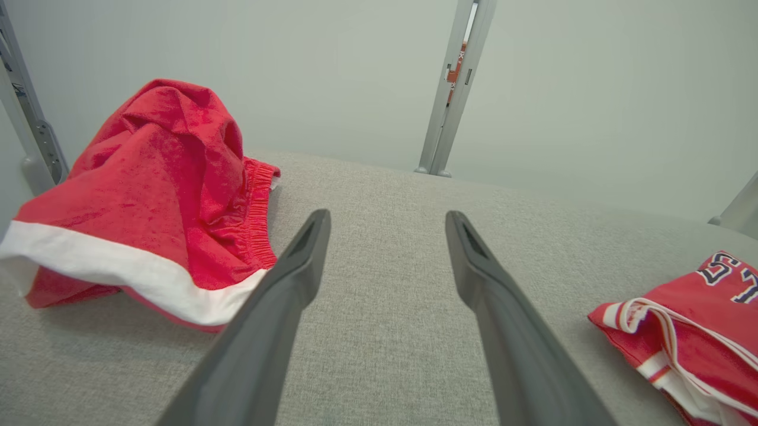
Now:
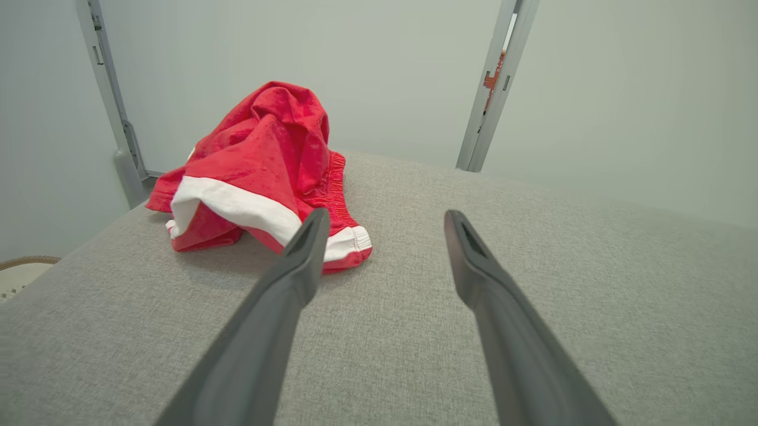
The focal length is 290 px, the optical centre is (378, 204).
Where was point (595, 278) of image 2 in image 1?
[563, 305]
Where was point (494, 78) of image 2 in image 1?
[455, 71]
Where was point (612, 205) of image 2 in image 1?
[576, 209]
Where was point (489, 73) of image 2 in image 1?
[450, 66]
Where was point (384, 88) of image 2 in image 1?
[338, 82]
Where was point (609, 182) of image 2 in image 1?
[571, 178]
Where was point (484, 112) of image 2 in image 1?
[446, 108]
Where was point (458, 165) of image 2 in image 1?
[421, 165]
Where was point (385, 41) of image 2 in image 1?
[337, 30]
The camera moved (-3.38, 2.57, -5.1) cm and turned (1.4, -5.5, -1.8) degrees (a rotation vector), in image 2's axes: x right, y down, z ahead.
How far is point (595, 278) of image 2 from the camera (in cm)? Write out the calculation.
Match in image 1: (563, 305)
Lens distortion: small
Corrected for the turn = (563, 305) rotated by (-1.4, 5.5, 1.8) degrees = (603, 327)
Parallax in y = 327 - 278 = 49 px
Pixels from centre = 327 - 204 = 123 px
Depth = (focal length · move down - pixels from centre · move ahead) / parallax = (290 · 2.57 - 123 · (-5.1)) / 49 = (745.3 - (-627.3)) / 49 = 1372.6 / 49 = 28.0 cm
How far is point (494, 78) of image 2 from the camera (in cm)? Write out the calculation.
Match in image 1: (455, 71)
Lens distortion: small
Corrected for the turn = (455, 71) rotated by (-1.4, 5.5, 1.8) degrees = (489, 78)
Parallax in x = 489 - 494 = -5 px, too small to triangulate
Estimated depth ≈ 69.5 cm
